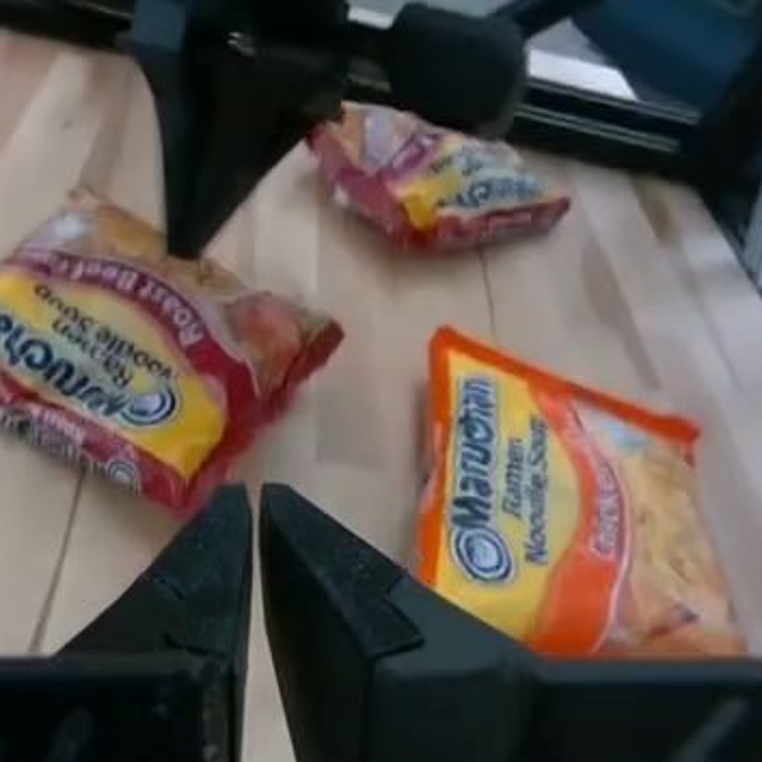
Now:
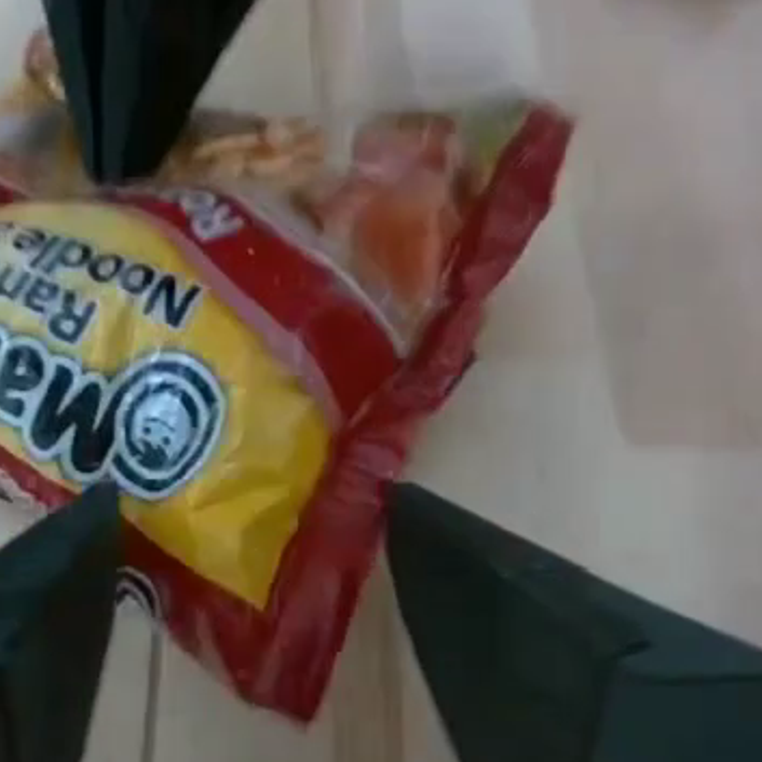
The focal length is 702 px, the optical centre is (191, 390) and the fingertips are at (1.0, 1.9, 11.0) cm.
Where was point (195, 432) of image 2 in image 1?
[163, 407]
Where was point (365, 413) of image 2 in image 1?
[239, 419]
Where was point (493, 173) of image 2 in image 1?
[314, 339]
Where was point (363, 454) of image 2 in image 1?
[236, 434]
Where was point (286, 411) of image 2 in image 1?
[208, 409]
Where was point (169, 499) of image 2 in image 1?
[147, 431]
